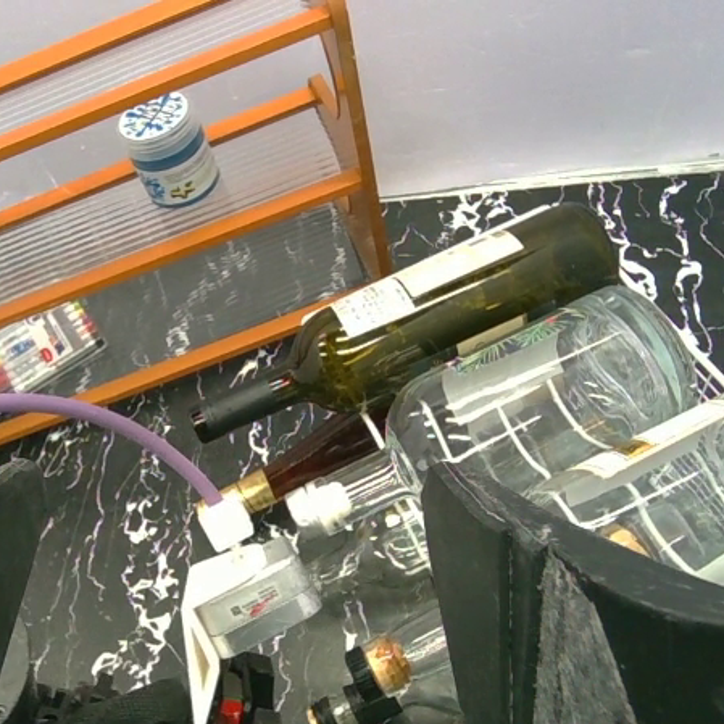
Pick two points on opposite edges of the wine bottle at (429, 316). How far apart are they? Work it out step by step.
Real span ≈ 28.8 cm
Endpoints: (196, 433), (603, 229)
Span in the image = √((603 - 196)² + (433 - 229)²) = 455 px
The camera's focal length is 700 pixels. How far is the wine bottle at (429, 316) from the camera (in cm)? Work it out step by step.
Distance = focal length · real span / span in the image = 700 · 28.8 / 455 = 44.3 cm
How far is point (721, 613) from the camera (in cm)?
6.8
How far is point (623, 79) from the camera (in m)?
0.64
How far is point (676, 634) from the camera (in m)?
0.06
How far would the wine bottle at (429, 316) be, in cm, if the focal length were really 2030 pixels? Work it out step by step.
Distance = focal length · real span / span in the image = 2030 · 28.8 / 455 = 128.5 cm
